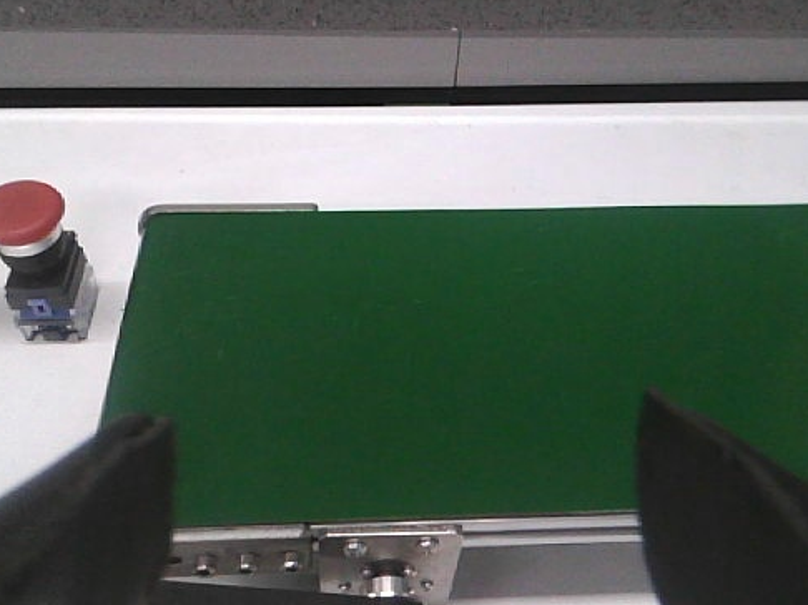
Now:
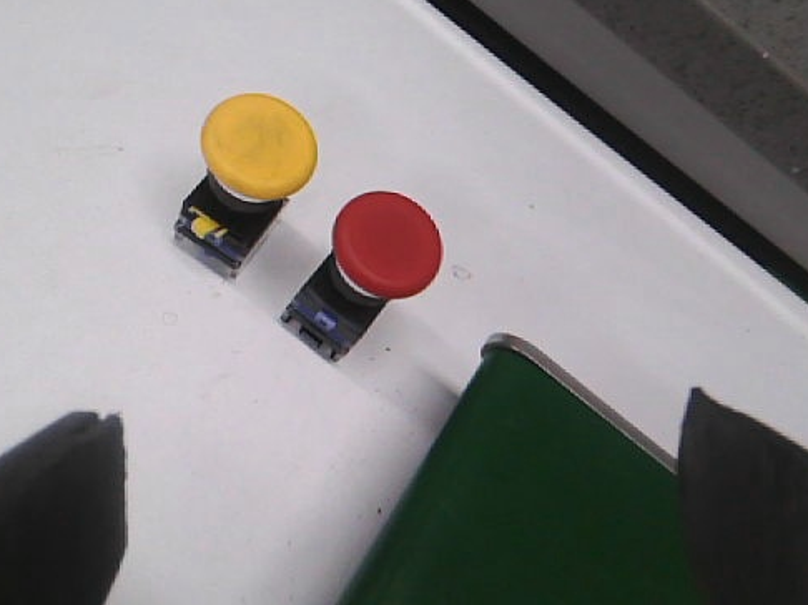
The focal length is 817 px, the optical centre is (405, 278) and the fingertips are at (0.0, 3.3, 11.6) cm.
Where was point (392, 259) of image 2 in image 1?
[23, 216]
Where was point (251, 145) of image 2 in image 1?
out of view
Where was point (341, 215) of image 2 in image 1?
out of view
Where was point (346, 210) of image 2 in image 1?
out of view
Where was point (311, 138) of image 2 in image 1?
out of view
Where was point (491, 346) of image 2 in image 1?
[143, 222]
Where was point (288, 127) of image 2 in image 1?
out of view
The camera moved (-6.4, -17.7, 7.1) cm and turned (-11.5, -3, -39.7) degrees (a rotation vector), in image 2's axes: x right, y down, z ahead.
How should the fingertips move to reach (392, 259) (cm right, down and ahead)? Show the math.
Same point in image 1: (23, 216)
Lens distortion: small
Corrected for the turn = (23, 216) rotated by (11.5, 3, 39.7) degrees = (236, -168)
Shift in y = -168 - 259 = -427 px
Pixels from centre = -168 - 278 = -446 px
Depth = (focal length * move down - pixels from centre * move ahead) / shift = (817 * (-17.7) - (-446) * 7.1) / (-427) = (-14460.9 - (-3166.6)) / (-427) = -11294.3 / (-427) = 26.5 cm
Right of the camera = (x - centre x) * depth / focal length = (392 - 405) * 26.5 / 817 = -0.4 cm
Down from the camera = (y - centre y) * depth / focal length = (259 - 278) * 26.5 / 817 = -0.6 cm
Offset = (right, down, depth) - fingertips = (-0.4, -0.6, 26.5) - (0.0, 3.3, 11.6) = (-0.4, -3.9, 14.9) cm
Between the fingers? no
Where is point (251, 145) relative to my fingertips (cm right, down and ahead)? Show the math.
Same point in image 1: out of view, so can't triangulate
Depth by eye ≈ 26.6 cm
Right of the camera = (x - centre x) * depth / focal length = (251 - 405) * 26.6 / 817 = -5.0 cm
Down from the camera = (y - centre y) * depth / focal length = (145 - 278) * 26.6 / 817 = -4.3 cm
Offset = (right, down, depth) - fingertips = (-5.0, -4.3, 26.6) - (0.0, 3.3, 11.6) = (-5.0, -7.6, 15.0) cm
Between the fingers? no
